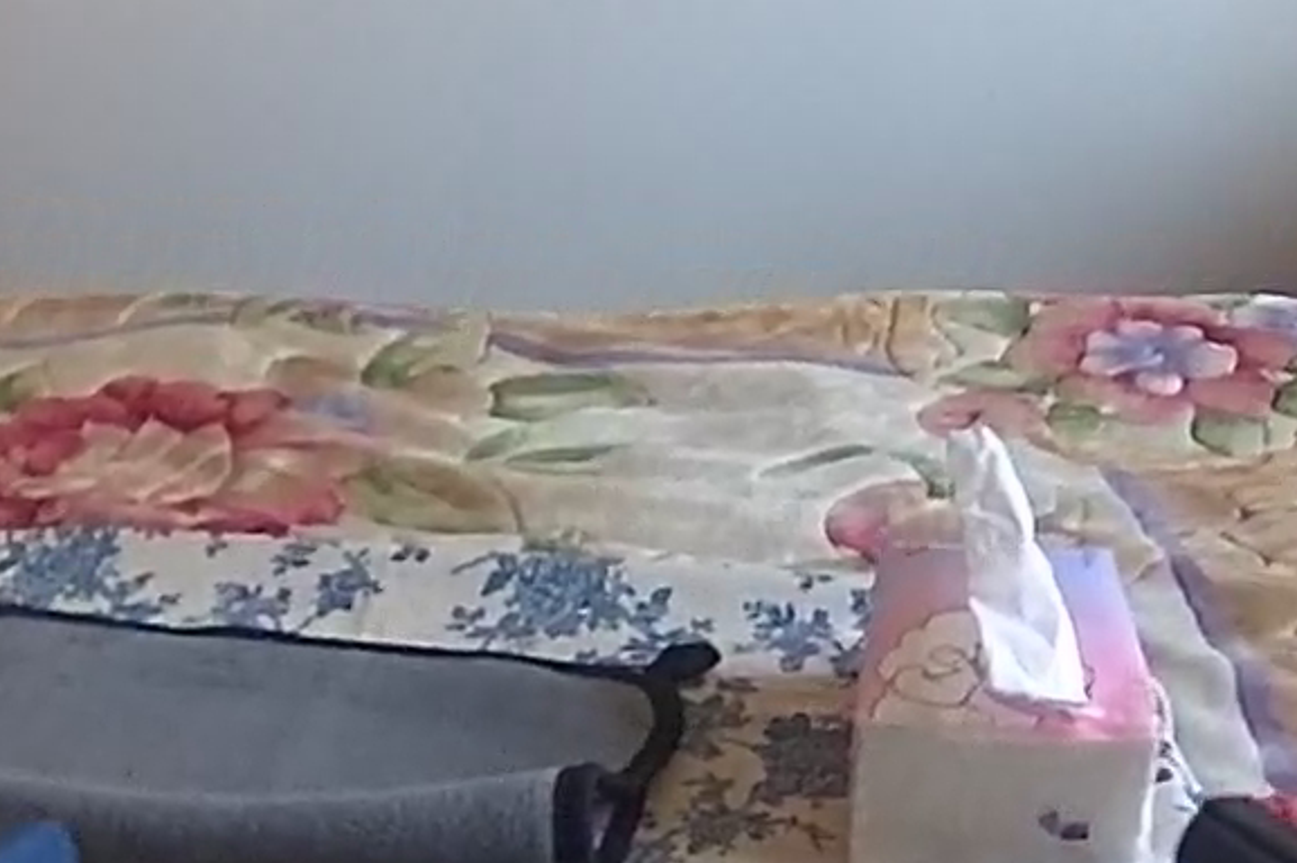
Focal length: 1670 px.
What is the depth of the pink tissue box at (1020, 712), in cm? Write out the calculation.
True size ≈ 9.2 cm
Opposite edges: (854, 710), (1160, 715)
Apparent size = √((1160 − 854)² + (715 − 710)²) = 306 px
Distance from the camera = focal length × true size ÷ apparent size = 1670 × 9.2 ÷ 306 = 50.2 cm
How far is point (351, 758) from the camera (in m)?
0.535
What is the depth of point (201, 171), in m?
1.904
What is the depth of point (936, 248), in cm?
186.6
